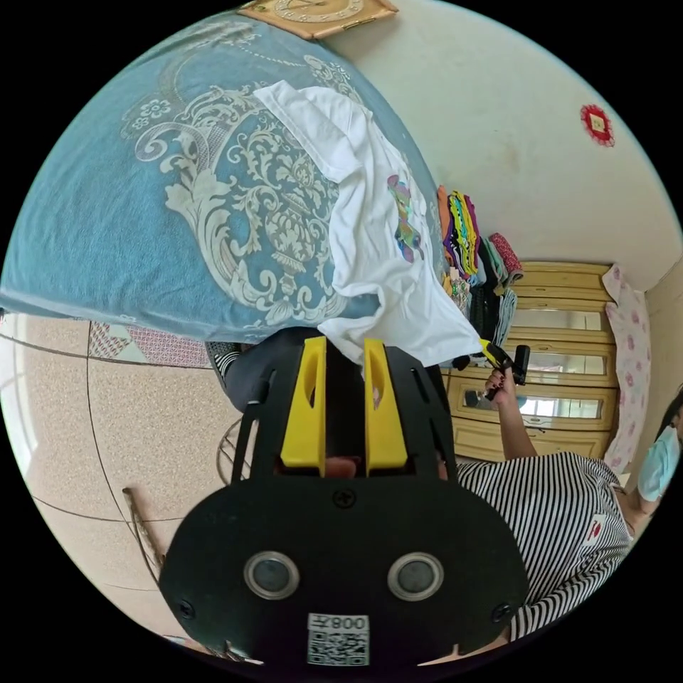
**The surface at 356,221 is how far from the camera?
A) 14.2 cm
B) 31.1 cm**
B) 31.1 cm

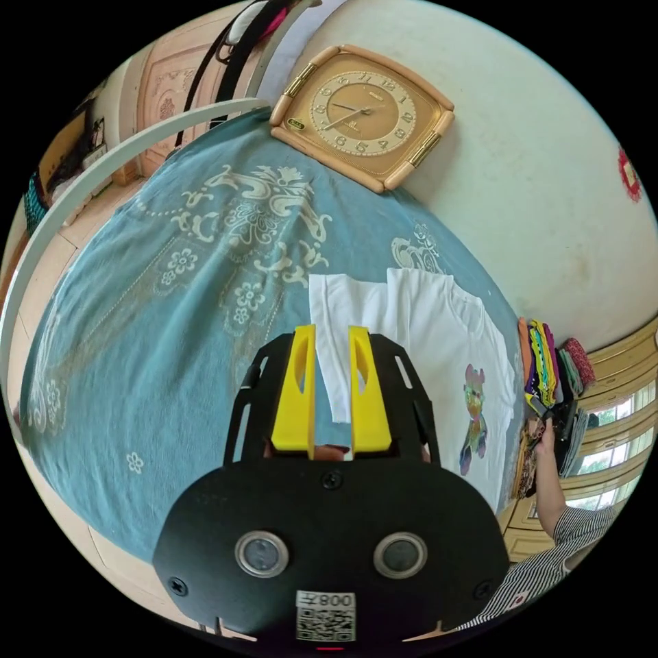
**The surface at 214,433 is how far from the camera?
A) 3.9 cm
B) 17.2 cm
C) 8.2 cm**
B) 17.2 cm

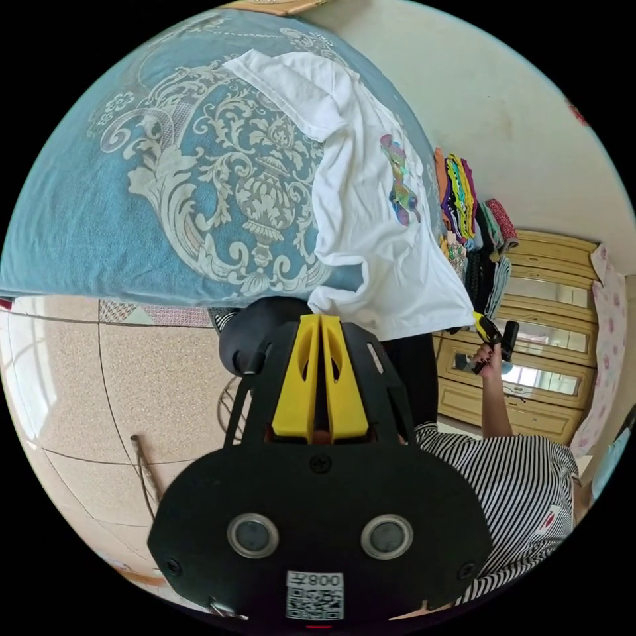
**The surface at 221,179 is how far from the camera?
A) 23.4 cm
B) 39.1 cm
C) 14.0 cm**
C) 14.0 cm

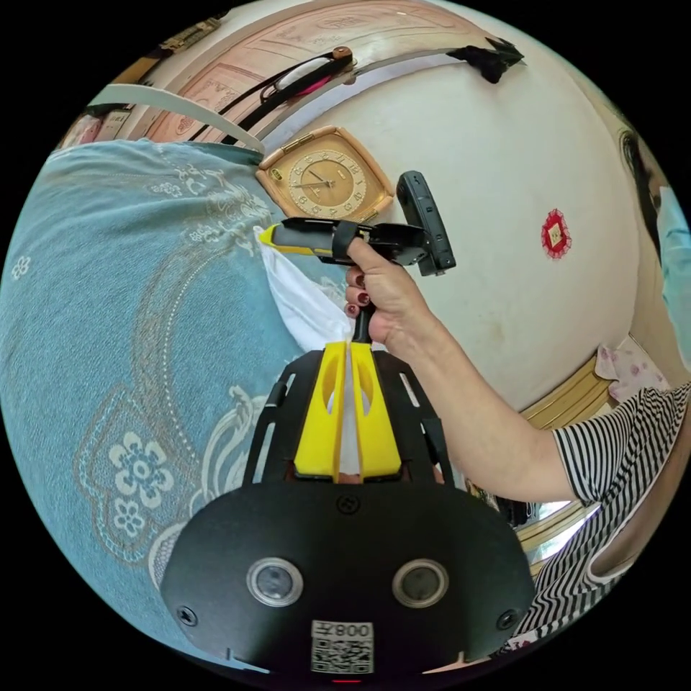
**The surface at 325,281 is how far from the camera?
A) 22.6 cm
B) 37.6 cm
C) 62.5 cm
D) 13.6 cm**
C) 62.5 cm

